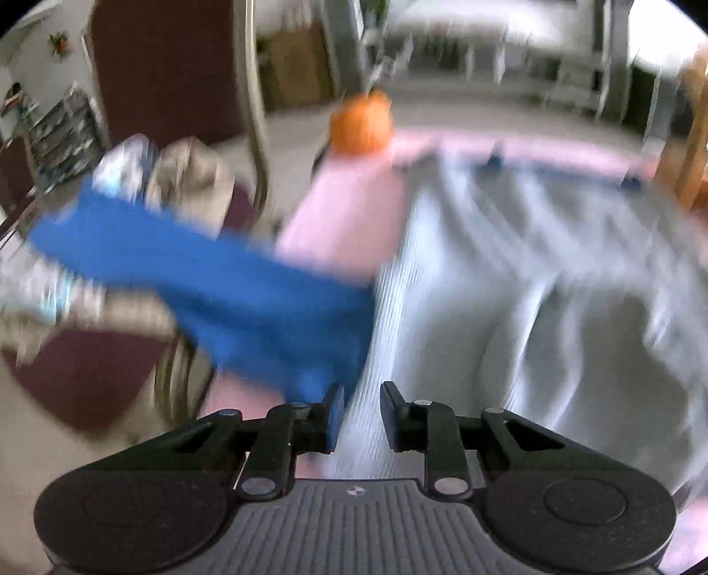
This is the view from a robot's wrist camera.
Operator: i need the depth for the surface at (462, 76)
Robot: 1.61 m
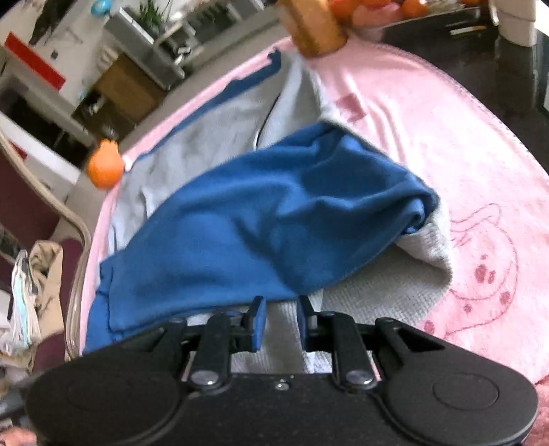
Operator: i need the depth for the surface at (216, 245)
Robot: 0.23 m
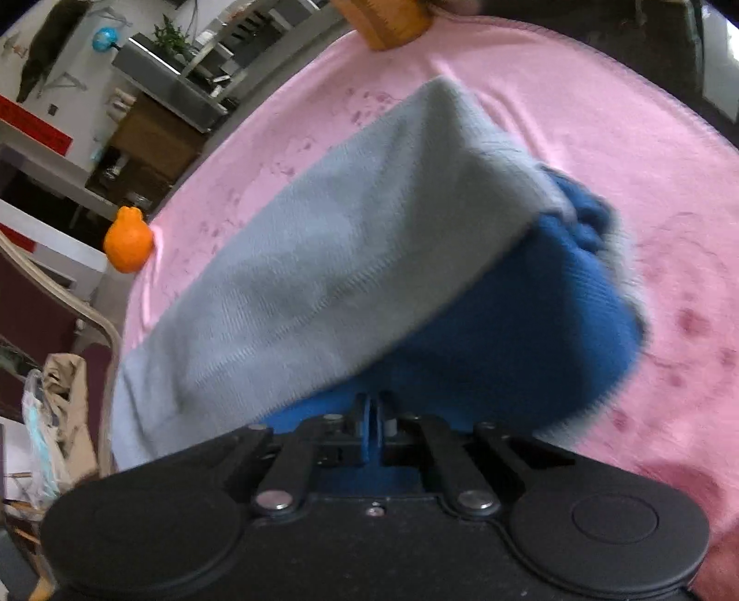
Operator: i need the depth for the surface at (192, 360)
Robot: 0.20 m
